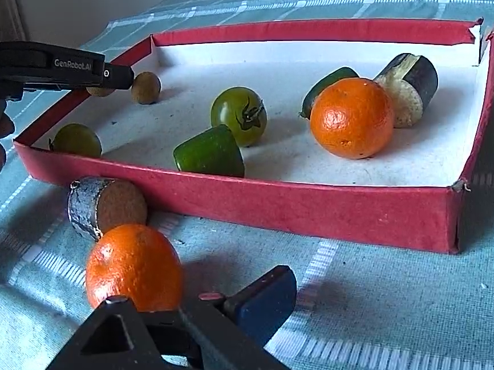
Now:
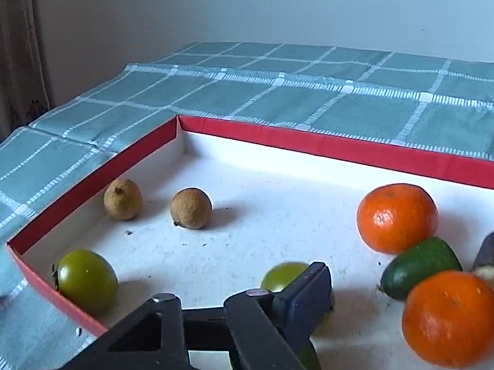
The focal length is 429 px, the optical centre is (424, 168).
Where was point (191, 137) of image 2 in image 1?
[163, 50]
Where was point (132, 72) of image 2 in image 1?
[114, 28]
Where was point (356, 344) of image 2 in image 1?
[281, 154]
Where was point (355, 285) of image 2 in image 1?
[286, 117]
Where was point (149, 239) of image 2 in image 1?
[129, 122]
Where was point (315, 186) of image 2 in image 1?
[263, 65]
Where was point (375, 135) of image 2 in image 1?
hidden
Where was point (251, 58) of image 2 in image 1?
out of view
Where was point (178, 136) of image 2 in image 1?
[153, 51]
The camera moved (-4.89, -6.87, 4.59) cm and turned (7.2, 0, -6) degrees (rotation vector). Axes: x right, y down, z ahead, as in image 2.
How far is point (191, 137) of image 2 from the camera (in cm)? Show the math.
In image 1: (163, 50)
Lens distortion: too large to triangulate
Depth ≈ 31.1 cm
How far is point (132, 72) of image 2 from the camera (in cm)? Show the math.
In image 1: (114, 28)
Lens distortion: too large to triangulate
Depth ≈ 51.7 cm
